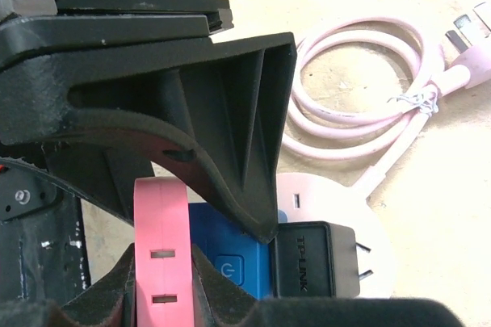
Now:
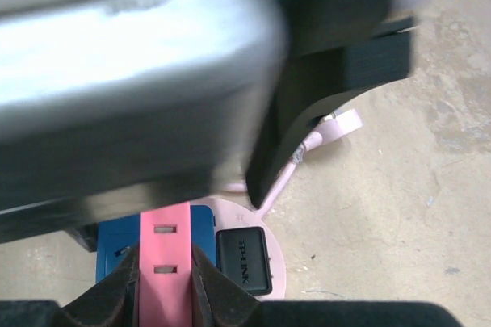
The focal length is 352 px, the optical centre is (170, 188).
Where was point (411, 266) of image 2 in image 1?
out of view
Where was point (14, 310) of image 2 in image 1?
on the gripper
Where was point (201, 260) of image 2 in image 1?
on the gripper
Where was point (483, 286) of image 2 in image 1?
out of view
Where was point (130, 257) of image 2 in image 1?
on the gripper
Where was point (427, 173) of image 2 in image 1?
out of view
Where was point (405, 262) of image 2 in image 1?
out of view
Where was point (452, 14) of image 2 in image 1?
out of view
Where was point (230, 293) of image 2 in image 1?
on the gripper
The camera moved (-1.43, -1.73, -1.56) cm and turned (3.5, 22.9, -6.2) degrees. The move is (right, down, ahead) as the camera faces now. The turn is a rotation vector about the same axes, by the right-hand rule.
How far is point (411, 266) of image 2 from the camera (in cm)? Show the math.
In image 1: out of view, so can't triangulate
Depth: about 25.7 cm
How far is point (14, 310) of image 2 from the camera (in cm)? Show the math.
In image 1: it moves with the camera, so can't triangulate
Depth: about 3.4 cm
